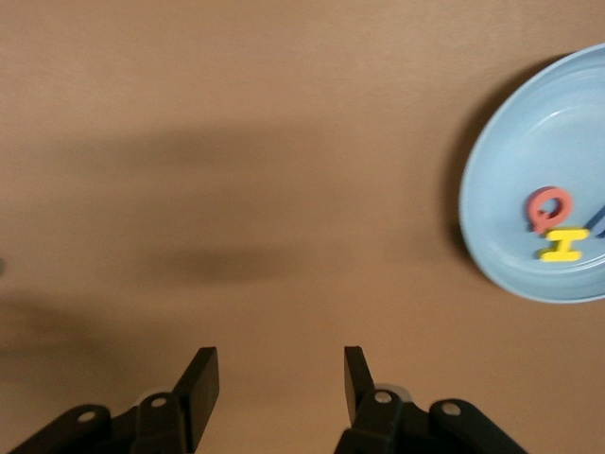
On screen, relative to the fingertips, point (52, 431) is lower.
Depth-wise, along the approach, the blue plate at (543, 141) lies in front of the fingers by 12.6 centimeters.
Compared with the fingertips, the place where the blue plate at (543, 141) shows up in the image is higher.
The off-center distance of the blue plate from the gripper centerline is 19.5 centimeters to the right.
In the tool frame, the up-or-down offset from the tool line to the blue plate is 11.3 centimeters up.
